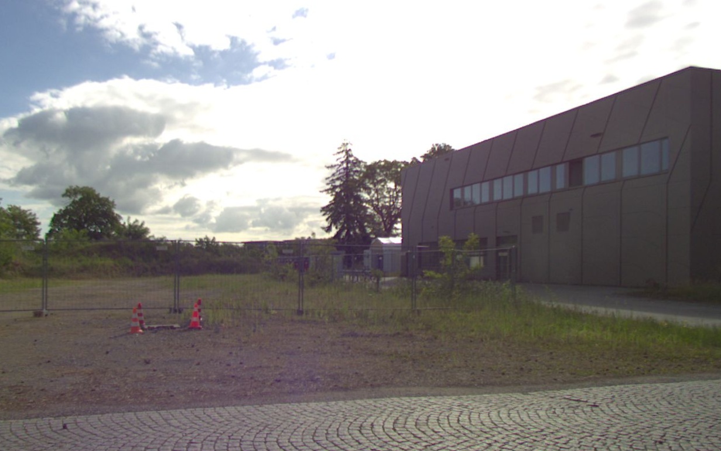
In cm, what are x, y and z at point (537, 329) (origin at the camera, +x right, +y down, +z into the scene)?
(348, 205, 1216)

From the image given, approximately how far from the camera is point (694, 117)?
29.3 metres

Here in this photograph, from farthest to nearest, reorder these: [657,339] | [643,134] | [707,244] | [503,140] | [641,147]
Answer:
[503,140] > [641,147] > [643,134] > [707,244] > [657,339]

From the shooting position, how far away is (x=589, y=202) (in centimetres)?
3457

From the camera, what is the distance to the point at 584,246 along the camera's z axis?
1369 inches

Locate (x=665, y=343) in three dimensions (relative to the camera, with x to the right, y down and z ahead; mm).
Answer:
(5691, 2193, 11821)

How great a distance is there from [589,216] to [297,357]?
2870 centimetres

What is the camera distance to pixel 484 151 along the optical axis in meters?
44.1

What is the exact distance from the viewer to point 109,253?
64.9 meters

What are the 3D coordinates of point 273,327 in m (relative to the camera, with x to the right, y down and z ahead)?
(-2.01, 2.28, 13.14)

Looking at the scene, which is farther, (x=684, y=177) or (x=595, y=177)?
(x=595, y=177)

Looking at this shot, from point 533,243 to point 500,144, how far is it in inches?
293

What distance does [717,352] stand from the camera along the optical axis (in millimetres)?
11028

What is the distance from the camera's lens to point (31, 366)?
793cm

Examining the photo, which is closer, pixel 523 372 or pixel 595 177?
pixel 523 372

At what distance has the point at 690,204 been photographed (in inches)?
1144

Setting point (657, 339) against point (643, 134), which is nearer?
point (657, 339)

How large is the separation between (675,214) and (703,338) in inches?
824

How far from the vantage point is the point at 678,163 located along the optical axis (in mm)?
29494

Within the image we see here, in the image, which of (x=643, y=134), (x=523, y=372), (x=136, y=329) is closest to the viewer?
(x=523, y=372)

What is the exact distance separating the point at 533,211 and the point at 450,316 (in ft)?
79.6

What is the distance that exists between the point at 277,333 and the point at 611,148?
2655 centimetres

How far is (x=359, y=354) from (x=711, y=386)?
4.75 meters
